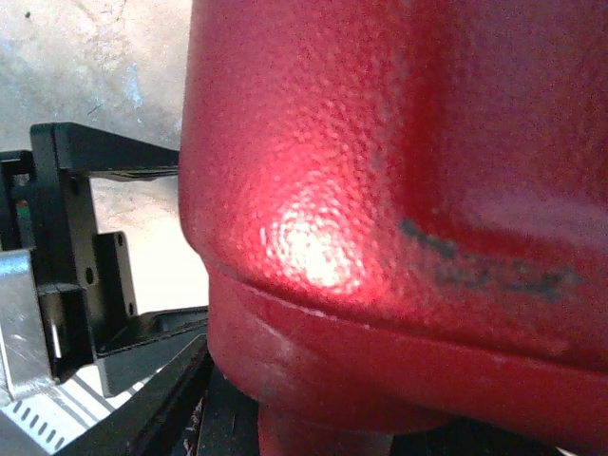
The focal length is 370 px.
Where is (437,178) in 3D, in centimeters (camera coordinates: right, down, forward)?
(1.7, -0.6, 4.8)

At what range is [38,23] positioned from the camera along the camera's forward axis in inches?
11.97

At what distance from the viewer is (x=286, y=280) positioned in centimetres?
5.2

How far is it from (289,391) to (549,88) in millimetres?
57

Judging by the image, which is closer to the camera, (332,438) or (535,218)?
(535,218)

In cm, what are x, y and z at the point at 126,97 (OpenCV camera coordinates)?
(-14.3, -10.4, 29.9)

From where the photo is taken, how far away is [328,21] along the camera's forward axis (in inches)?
1.92

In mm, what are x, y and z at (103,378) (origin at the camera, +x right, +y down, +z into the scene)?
(-87, 66, 160)

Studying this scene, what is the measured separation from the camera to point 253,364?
0.063 meters

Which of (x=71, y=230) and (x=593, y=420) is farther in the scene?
(x=71, y=230)

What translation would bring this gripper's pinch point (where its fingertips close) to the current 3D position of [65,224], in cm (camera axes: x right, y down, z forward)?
(-10.1, -3.3, 5.8)

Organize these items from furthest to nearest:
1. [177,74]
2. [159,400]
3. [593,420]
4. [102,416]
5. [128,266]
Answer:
[102,416]
[177,74]
[128,266]
[159,400]
[593,420]

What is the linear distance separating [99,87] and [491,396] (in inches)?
13.63

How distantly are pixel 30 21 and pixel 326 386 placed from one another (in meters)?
0.388

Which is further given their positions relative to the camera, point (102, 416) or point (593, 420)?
point (102, 416)

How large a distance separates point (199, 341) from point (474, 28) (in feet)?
0.270

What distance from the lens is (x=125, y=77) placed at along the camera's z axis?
297 mm

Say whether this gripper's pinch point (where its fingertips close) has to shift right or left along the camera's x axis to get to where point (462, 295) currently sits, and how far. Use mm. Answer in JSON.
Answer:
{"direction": "right", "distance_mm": 18}

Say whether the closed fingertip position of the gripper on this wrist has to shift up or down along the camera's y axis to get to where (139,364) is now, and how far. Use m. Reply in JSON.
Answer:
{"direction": "down", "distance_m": 0.029}

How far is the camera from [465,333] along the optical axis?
0.047 metres

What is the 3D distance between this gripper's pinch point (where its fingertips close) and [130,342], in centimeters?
11.3

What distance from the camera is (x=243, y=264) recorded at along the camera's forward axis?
2.17 inches

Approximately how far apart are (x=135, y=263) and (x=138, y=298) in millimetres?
31

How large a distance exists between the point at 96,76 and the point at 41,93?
2.17 inches

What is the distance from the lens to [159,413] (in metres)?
0.065

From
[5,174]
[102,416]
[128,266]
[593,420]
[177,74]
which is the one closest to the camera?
[593,420]

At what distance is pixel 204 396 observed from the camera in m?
0.084
